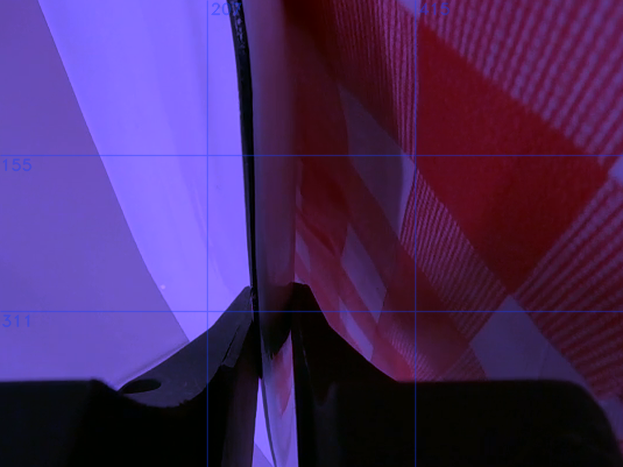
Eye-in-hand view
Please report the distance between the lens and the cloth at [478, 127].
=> 2.6 in
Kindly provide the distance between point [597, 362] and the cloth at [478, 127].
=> 1.5 in
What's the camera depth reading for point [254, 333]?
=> 4.2 in
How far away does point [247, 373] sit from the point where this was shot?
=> 3.4 in
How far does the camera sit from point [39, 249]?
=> 17.1 in
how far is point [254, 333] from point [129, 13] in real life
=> 4.3 in
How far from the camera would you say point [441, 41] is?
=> 2.6 in
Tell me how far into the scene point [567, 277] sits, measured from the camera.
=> 2.6 in
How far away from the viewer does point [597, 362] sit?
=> 2.6 in
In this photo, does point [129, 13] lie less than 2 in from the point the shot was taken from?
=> Nope
